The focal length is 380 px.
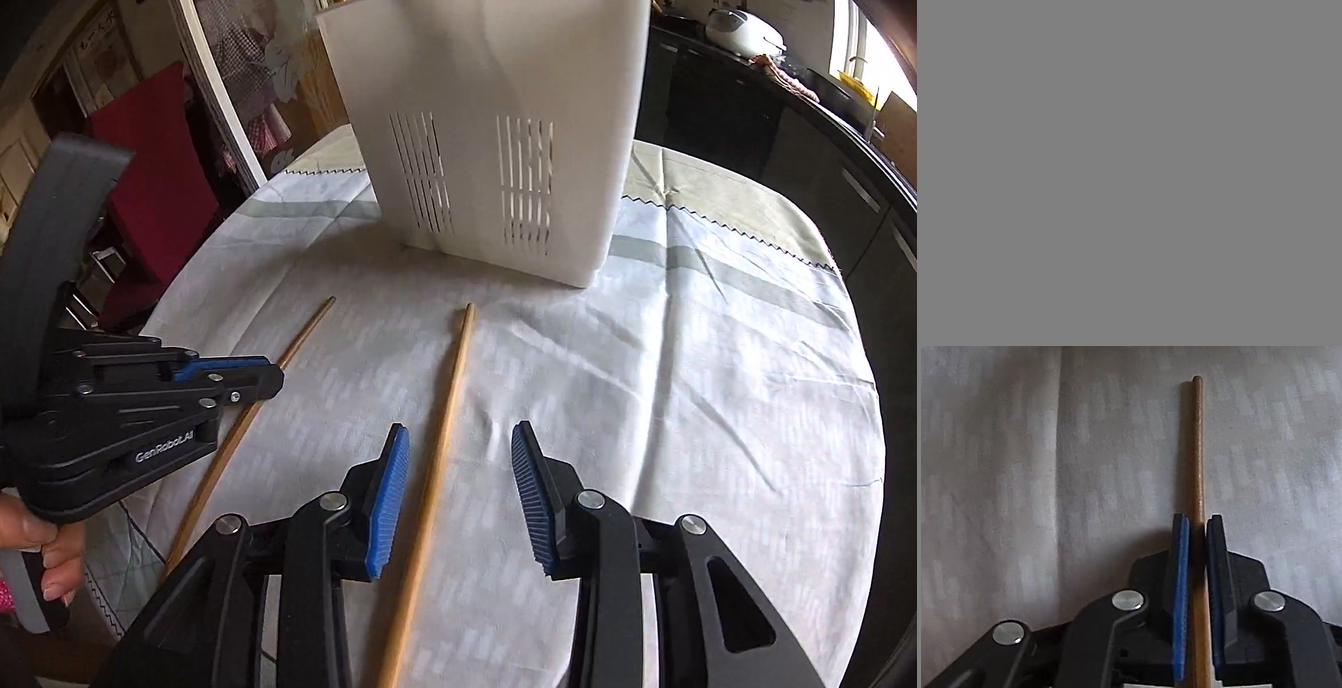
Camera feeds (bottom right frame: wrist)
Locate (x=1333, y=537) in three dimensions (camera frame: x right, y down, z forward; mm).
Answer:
(74, 10, 127)

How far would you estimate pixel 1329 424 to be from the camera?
133 mm

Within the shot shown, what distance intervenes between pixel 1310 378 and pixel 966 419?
5.80 inches

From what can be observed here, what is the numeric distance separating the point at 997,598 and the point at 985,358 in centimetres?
10.3

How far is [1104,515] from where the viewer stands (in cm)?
13.7

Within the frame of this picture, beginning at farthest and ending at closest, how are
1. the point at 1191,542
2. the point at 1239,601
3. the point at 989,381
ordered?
the point at 989,381, the point at 1191,542, the point at 1239,601

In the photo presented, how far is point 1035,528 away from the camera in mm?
139

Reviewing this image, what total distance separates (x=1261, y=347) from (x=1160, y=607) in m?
0.116

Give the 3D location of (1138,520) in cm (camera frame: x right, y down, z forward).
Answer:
(0.3, 0.1, 13.6)

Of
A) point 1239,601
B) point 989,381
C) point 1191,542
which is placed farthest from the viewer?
point 989,381

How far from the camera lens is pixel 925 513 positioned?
0.475 feet

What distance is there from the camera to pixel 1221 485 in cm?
13.5

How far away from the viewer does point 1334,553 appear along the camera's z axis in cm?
12.7

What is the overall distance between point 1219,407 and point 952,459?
0.367 feet

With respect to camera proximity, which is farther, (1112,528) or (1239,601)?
(1112,528)

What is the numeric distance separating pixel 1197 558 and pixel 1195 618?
0.069 feet

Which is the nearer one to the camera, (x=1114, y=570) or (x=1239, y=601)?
(x=1239, y=601)

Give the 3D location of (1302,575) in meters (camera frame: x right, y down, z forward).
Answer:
(0.060, 0.023, 0.127)

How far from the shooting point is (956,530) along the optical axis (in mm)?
142

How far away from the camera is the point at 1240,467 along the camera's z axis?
0.135 m

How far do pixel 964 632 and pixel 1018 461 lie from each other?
2.84 inches

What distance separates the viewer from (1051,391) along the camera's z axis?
0.147 meters

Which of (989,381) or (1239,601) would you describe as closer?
(1239,601)
